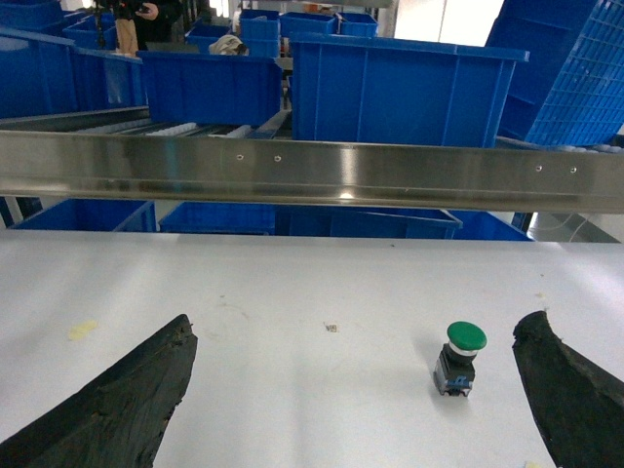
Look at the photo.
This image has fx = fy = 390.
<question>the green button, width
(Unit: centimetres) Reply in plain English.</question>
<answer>3.5 cm wide.</answer>
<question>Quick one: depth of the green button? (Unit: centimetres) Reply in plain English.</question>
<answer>It's about 37.9 cm away.</answer>
